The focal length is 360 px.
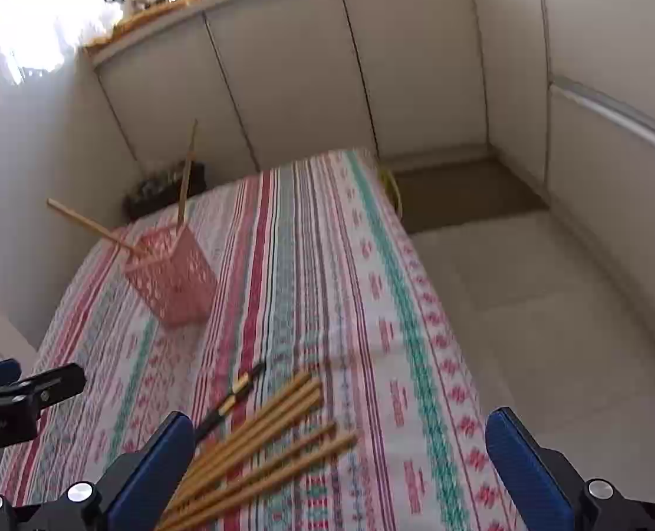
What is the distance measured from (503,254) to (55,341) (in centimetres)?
95.6

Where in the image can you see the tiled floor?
[554, 338]

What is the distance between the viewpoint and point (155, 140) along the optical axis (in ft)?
3.555

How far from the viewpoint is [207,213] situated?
2.035ft

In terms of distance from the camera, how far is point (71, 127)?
2.556 feet

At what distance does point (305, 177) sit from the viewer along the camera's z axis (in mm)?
632

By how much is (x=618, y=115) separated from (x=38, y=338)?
1211 mm

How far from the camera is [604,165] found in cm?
57.1

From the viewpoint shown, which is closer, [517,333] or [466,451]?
[466,451]

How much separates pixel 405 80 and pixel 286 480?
1127 mm

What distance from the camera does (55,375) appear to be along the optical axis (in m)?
0.161

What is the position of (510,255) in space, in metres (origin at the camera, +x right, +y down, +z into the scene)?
(0.446, -0.036, 0.810)

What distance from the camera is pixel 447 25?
905mm

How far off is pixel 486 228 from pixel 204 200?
703 mm

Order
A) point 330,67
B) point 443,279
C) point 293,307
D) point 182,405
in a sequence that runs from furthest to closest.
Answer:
point 330,67
point 443,279
point 293,307
point 182,405

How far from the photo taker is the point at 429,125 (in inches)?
44.43

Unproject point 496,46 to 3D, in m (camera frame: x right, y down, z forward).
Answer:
(0.480, -0.668, 0.844)

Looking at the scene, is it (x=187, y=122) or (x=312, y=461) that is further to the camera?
(x=187, y=122)
